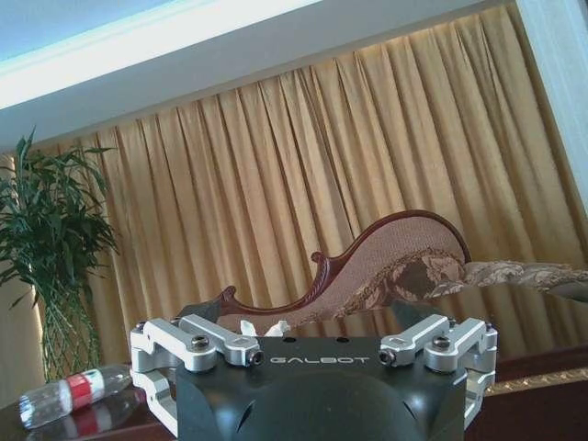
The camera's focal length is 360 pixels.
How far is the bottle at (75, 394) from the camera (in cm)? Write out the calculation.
Real size ≈ 5.7 cm
Edges: (68, 377), (80, 406)
Size in the image = √((80 − 68)² + (406 − 377)²) = 31 px
Distance from the camera = focal length × real size ÷ size in the image = 360 × 5.7 ÷ 31 = 66.2 cm
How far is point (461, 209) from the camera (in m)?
2.552
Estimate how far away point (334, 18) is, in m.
2.131
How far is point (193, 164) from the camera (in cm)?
283.9
